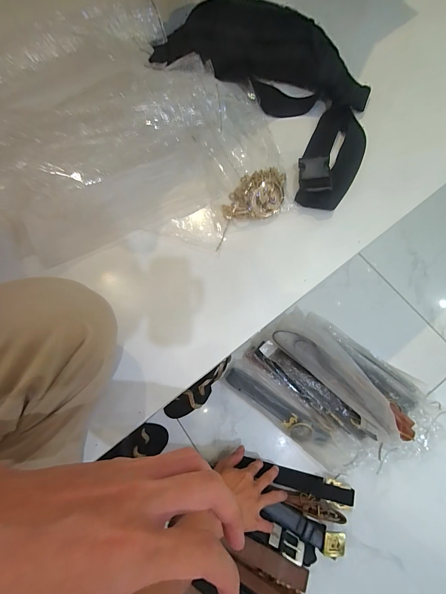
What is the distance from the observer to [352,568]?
20.71 inches

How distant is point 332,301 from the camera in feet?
2.22

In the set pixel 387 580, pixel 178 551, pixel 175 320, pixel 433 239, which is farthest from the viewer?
pixel 433 239

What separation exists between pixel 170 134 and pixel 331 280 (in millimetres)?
492

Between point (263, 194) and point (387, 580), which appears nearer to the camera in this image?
point (263, 194)

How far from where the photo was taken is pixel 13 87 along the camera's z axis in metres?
0.36

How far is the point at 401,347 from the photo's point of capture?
0.63 m

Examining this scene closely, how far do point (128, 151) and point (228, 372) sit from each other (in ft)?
1.53

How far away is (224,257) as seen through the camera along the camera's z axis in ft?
1.25

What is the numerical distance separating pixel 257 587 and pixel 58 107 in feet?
2.72

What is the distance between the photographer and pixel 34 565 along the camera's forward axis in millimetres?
118

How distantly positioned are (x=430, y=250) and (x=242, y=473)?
0.69m

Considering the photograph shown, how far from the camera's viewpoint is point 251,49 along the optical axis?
17.22 inches

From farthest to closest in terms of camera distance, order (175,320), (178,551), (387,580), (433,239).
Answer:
(433,239)
(387,580)
(175,320)
(178,551)

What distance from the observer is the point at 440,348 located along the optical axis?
632 millimetres

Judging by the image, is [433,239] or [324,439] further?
[433,239]

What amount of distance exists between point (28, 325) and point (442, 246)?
0.88 metres

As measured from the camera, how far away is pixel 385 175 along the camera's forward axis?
0.41 metres

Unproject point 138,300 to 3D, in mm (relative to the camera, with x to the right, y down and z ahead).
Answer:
(-116, 5, 373)

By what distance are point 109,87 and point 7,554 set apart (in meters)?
0.51

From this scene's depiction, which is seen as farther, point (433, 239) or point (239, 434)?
point (433, 239)

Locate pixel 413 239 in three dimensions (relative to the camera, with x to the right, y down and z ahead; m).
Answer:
(0.491, -0.148, 0.699)

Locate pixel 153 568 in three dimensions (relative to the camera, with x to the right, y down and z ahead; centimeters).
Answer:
(-3.3, 13.1, 13.0)
